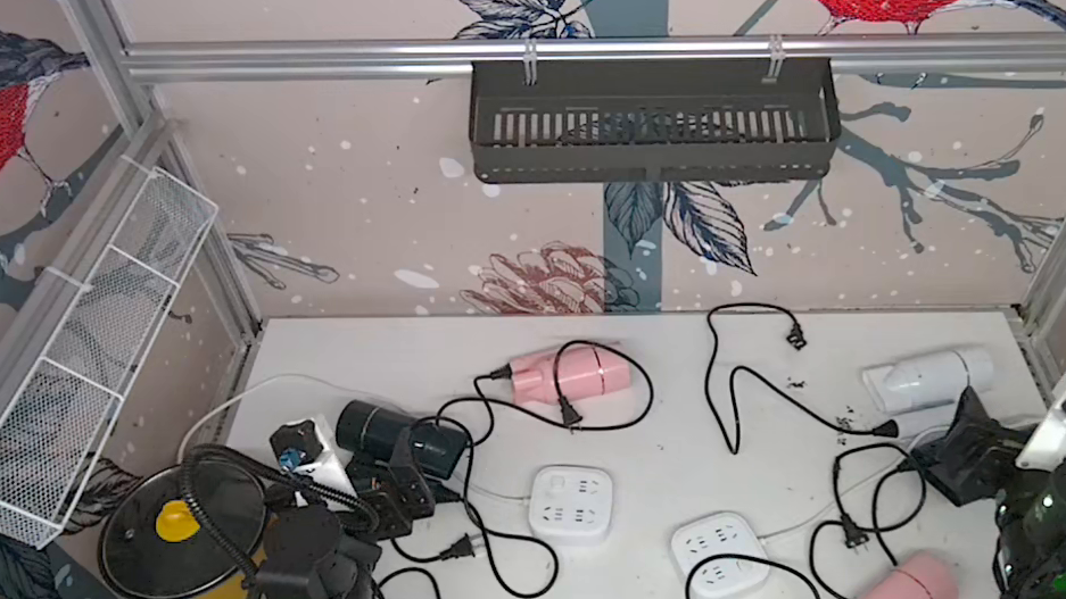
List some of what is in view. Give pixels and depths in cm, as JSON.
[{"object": "white wire basket", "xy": [26, 479], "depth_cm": 73.2}]
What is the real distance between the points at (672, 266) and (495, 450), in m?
0.382
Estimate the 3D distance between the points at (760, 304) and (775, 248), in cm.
9.6
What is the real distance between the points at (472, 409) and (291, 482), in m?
0.451
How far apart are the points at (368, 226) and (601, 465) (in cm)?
47.0
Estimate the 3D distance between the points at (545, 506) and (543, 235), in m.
0.405
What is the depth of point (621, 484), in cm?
104.2
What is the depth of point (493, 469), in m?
1.059
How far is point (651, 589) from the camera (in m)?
0.949
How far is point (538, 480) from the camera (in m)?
1.019
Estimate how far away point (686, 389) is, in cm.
114.0
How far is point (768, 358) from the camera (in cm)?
119.8
